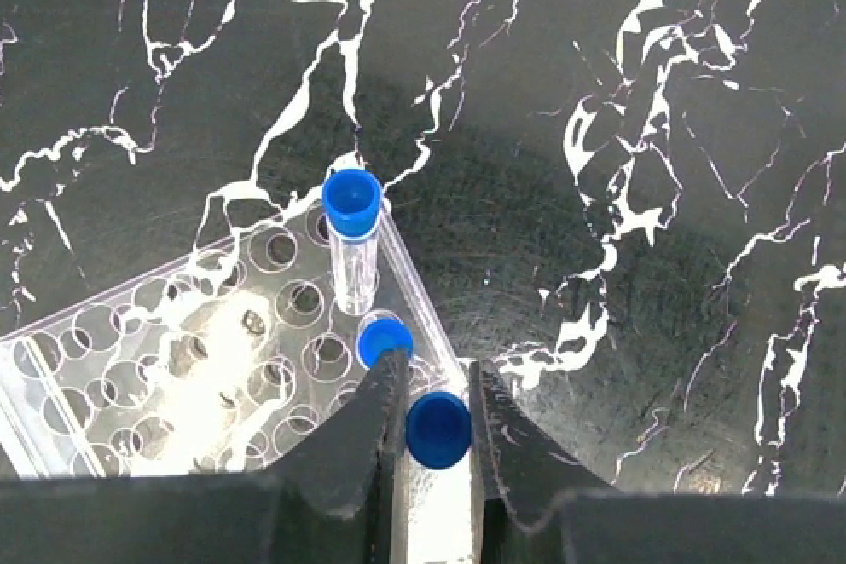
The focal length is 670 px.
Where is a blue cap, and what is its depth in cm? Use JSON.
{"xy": [352, 193], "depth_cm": 15.2}
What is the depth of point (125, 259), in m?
0.23
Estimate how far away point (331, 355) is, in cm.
23.7
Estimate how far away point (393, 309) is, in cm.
23.9
